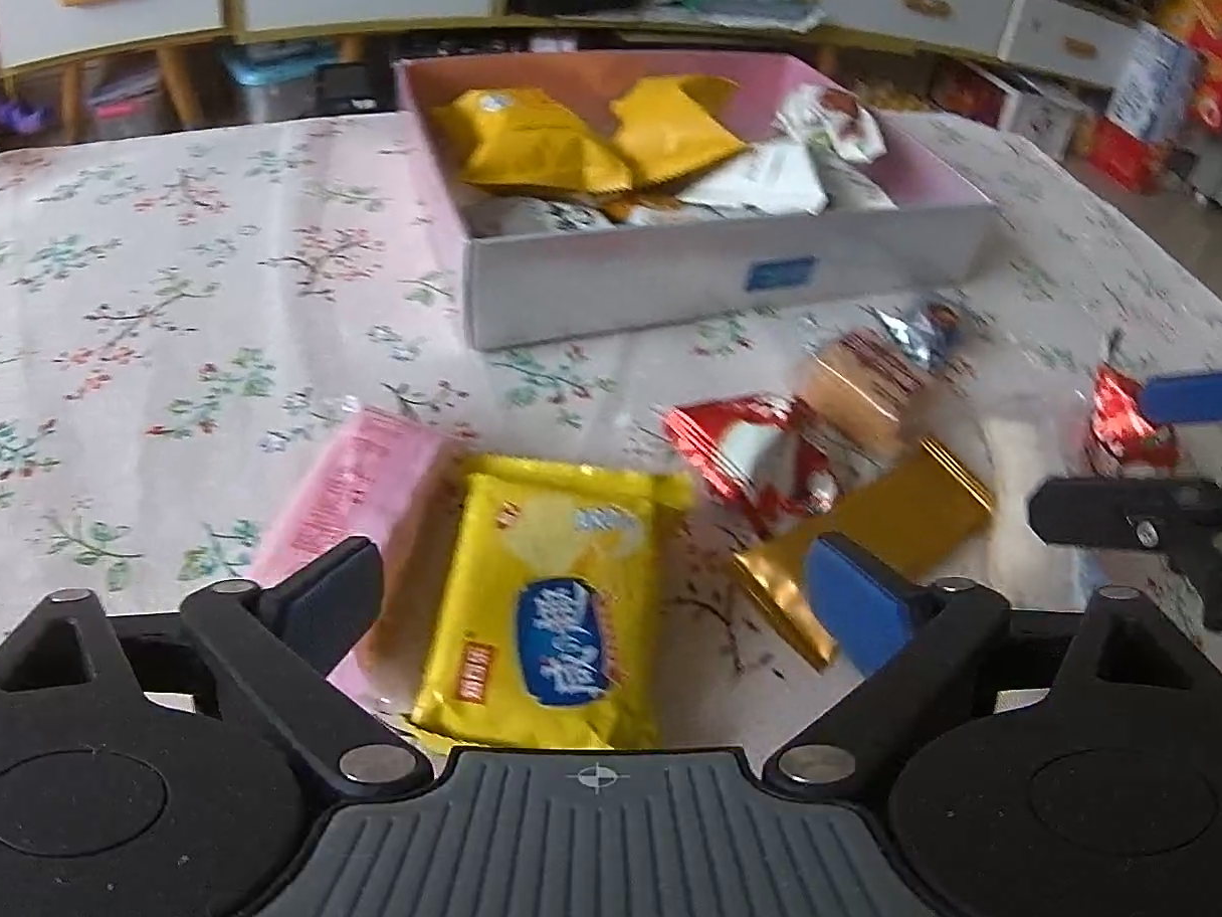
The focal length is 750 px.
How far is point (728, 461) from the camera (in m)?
0.201
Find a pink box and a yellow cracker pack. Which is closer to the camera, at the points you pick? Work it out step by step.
Pink box: pixel (595, 281), depth ≈ 26.5 cm
Yellow cracker pack: pixel (550, 602), depth ≈ 17.3 cm
Comparison: 17.3 < 26.5
Closer: yellow cracker pack
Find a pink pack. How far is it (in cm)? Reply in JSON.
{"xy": [372, 485], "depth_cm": 18.8}
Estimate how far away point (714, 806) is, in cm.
5.4
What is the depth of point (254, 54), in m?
0.979
